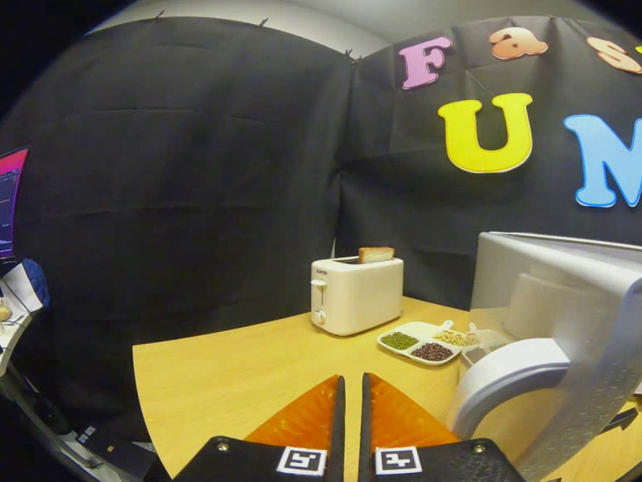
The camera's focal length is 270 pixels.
From the viewpoint, the white toaster at pixel 356,295 is farther than the wooden table at pixel 219,376 by approximately 8.1 in.
Relative to the camera, the point at 179,261 sits at a depth of 27.7 in.
Going straight from the point at 318,322 to the white divided dish at pixel 421,343 covers 8.4 in.
Of the pair the white divided dish at pixel 421,343 and the point at 367,183, the one farther out is the point at 367,183.
The segment joining the point at 167,138 and the wooden table at pixel 219,376 has a length of 28.0 in.
